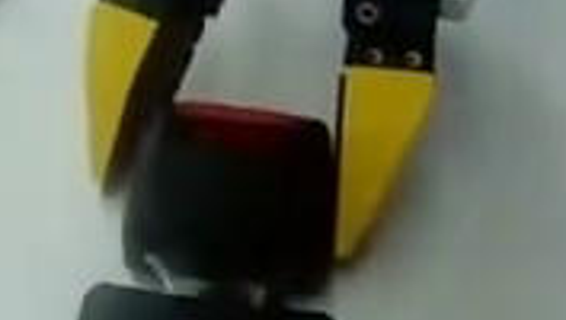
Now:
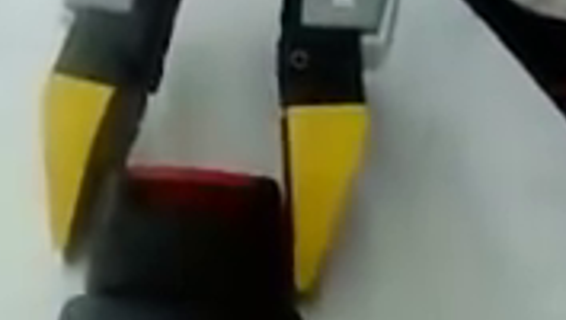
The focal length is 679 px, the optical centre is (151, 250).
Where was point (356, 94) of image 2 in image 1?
[418, 68]
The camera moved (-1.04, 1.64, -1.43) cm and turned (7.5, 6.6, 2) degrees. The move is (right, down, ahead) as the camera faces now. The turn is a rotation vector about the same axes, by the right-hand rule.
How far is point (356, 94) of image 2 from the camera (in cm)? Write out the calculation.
Match in image 1: (418, 68)
Lens distortion: too large to triangulate
Depth ≈ 16.7 cm
